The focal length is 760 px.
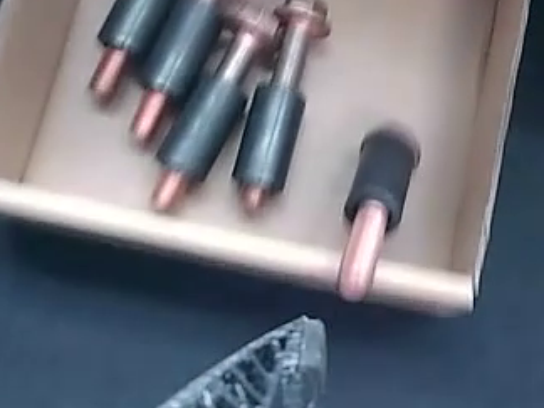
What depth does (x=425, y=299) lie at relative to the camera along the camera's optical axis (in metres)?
0.230

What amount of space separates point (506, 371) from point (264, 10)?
0.154 metres

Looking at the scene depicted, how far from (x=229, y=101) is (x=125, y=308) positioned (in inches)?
3.13

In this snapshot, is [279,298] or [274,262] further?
[279,298]

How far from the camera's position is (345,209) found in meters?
0.246

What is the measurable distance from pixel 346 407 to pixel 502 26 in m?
0.147

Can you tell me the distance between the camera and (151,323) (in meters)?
0.267

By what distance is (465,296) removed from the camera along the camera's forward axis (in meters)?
0.225

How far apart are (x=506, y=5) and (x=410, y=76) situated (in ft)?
0.140

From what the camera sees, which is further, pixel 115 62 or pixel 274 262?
pixel 115 62

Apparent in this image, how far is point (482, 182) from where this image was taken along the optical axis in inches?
9.81

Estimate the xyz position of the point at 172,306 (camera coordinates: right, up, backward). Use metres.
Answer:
(-0.034, -0.035, -0.268)

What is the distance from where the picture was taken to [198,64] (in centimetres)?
26.7

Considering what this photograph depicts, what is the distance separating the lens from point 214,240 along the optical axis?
0.237 m

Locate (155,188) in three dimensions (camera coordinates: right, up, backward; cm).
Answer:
(-3.9, 0.5, -26.5)

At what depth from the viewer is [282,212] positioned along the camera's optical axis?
26.8 centimetres

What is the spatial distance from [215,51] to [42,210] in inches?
3.32

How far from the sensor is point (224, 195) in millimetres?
269

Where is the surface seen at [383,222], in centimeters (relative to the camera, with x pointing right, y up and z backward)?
(3.5, -0.6, -23.4)

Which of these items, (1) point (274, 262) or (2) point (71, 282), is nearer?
(1) point (274, 262)
